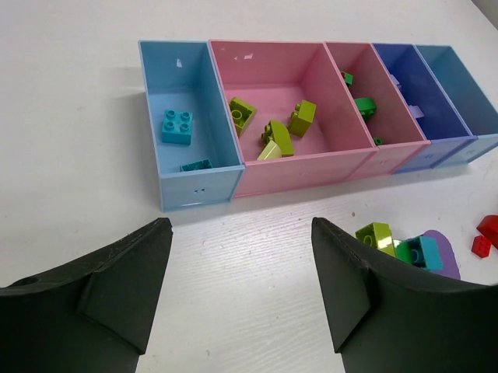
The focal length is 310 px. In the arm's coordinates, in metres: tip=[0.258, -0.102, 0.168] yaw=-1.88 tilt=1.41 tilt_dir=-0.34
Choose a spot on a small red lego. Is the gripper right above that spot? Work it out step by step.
Small red lego: pixel (481, 245)
Going straight down, the gripper lands at: (207, 290)
Offset right in the picture ≈ 0.336 m
Offset up in the picture ≈ 0.068 m
Picture right, in the arm's axes = (cos(yaw), sin(yaw)) = (cos(-1.88), sin(-1.88)) = (-0.304, -0.953)
Picture up, in the arm's axes = (-sin(yaw), cos(yaw)) = (0.953, -0.304)
Move = offset right × picture right + offset up × picture up = 0.336 × (-0.304, -0.953) + 0.068 × (0.953, -0.304) = (-0.037, -0.341) m
Target = tip + move = (0.258, -0.102) + (-0.037, -0.341) = (0.221, -0.443) m
Length of the move = √((-0.037)² + (-0.341)²) = 0.343 m
Lined up (within 0.02 m)? 0.343 ≥ 0.02, so no
